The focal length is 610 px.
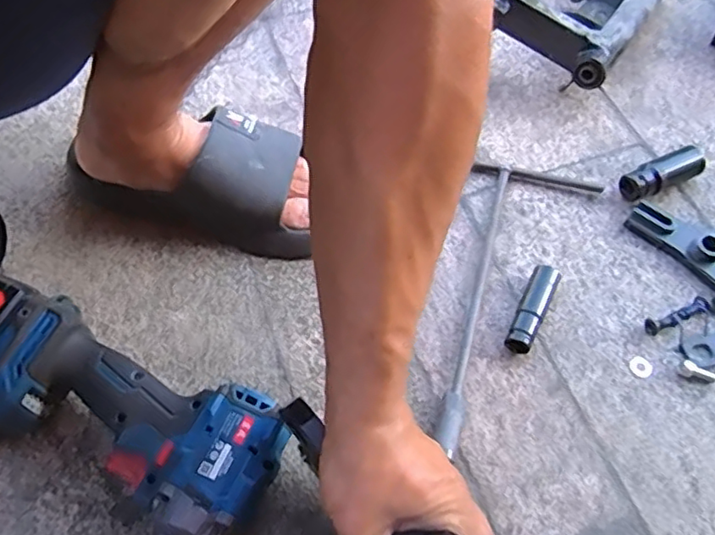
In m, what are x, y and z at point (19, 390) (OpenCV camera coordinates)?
(-0.221, 0.080, 0.401)

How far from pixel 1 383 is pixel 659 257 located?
1.685 ft

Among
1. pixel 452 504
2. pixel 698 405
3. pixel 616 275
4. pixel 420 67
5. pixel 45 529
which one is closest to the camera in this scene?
pixel 420 67

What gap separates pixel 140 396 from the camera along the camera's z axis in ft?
1.359

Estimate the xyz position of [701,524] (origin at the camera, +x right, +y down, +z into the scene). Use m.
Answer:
(0.236, 0.176, 0.422)

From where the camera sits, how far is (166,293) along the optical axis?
1.668 ft

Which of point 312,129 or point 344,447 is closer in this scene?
point 312,129

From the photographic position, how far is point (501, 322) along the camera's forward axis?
0.497m

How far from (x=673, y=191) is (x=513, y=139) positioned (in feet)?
0.503

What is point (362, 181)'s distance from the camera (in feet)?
0.849

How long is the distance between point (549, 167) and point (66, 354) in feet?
1.446

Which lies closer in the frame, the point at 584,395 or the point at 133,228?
the point at 584,395

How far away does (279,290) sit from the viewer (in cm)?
51.1

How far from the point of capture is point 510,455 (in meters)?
0.444

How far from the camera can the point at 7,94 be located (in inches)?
14.92

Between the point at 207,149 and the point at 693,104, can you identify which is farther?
the point at 693,104

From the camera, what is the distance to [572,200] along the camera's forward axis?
1.838 feet

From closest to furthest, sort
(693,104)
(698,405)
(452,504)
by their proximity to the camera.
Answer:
(452,504), (698,405), (693,104)

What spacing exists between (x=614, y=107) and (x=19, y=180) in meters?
0.580

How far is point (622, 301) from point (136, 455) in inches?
15.33

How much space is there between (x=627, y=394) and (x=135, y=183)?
0.426m

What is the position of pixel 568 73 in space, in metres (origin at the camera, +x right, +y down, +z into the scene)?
(0.215, -0.198, 0.627)

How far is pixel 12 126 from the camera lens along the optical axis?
58.8 centimetres
